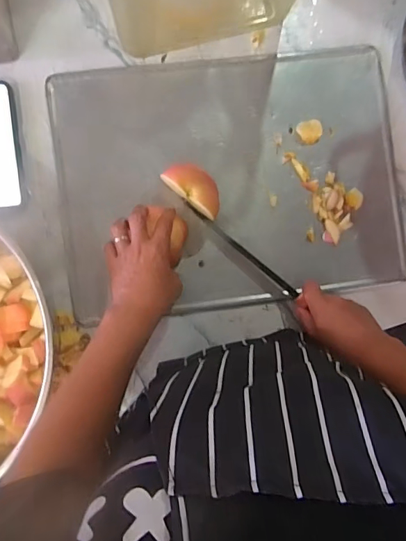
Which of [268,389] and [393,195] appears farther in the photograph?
[393,195]

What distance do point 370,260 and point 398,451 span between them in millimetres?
394

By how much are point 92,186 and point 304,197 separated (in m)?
0.284

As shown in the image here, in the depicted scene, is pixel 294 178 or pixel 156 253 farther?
pixel 294 178

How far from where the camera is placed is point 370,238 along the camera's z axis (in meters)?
0.615

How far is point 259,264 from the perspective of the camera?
0.597 m

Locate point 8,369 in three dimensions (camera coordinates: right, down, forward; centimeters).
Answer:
(-23.0, 11.7, 53.2)

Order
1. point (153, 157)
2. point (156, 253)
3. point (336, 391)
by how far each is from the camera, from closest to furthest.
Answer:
point (336, 391) < point (156, 253) < point (153, 157)

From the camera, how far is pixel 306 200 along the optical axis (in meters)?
0.608

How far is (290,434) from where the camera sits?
0.278m

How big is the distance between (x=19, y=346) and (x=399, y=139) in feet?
1.883

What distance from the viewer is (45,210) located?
0.582 meters

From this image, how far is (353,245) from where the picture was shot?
2.010 feet

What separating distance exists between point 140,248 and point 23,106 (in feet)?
0.850

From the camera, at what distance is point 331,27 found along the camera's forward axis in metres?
0.620

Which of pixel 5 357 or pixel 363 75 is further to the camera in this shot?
pixel 363 75

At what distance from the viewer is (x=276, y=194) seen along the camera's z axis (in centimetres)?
60.8

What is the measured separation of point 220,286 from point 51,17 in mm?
424

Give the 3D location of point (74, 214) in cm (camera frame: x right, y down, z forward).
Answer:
(-16.8, -7.4, 58.6)

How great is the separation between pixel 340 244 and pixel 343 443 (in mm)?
379

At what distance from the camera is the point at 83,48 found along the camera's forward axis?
23.49 inches

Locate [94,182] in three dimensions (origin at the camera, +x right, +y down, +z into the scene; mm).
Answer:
(-141, -115, 585)

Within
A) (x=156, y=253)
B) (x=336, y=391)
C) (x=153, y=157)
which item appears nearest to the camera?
(x=336, y=391)
